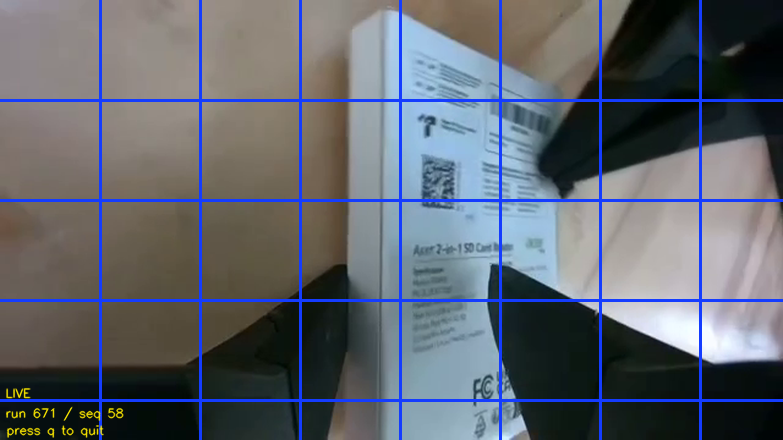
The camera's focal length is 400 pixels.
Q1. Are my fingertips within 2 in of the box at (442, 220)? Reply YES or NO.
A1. YES

